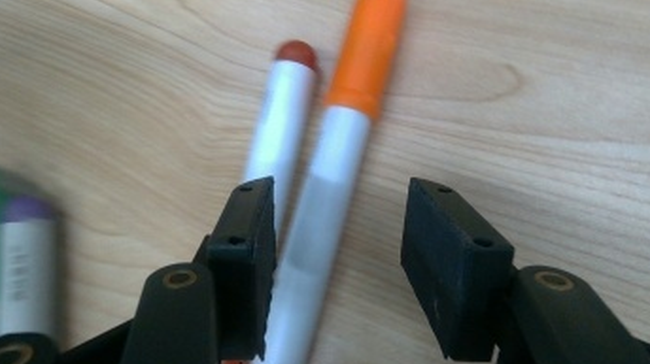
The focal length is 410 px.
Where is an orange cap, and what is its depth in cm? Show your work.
Pixel: (376, 19)
Edges: (347, 35), (394, 50)
Apparent size = √((394 − 347)² + (50 − 35)²) = 49 px
Physical size ≈ 1.5 cm
Depth = focal length × physical size ÷ apparent size = 410 × 1.5 ÷ 49 = 12.6 cm
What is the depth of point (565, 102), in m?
0.121
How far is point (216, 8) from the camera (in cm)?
15.6
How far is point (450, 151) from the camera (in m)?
0.126
